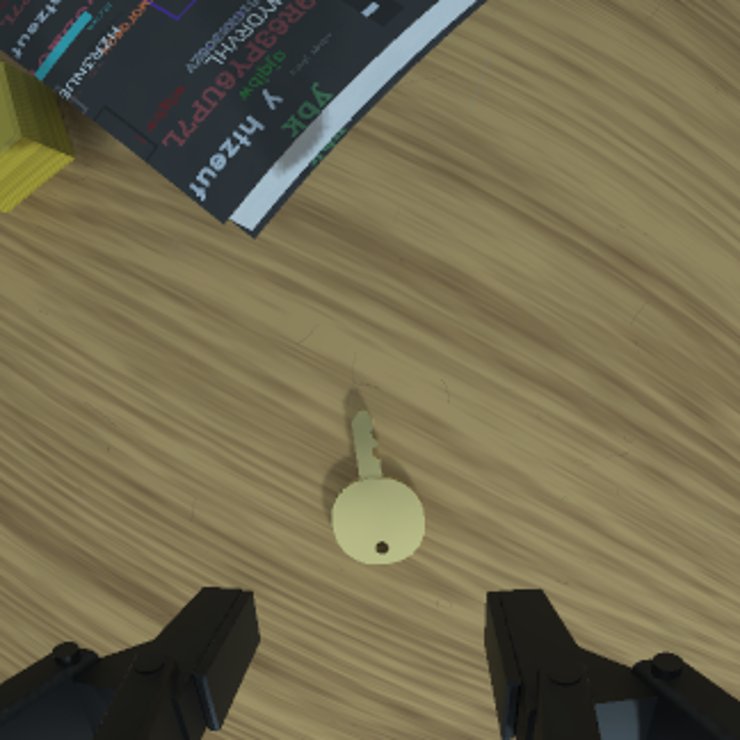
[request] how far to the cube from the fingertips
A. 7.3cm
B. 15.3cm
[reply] B. 15.3cm
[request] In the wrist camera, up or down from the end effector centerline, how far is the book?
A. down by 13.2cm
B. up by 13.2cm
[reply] B. up by 13.2cm
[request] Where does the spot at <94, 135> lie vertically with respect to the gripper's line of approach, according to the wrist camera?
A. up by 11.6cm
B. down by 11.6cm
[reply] A. up by 11.6cm
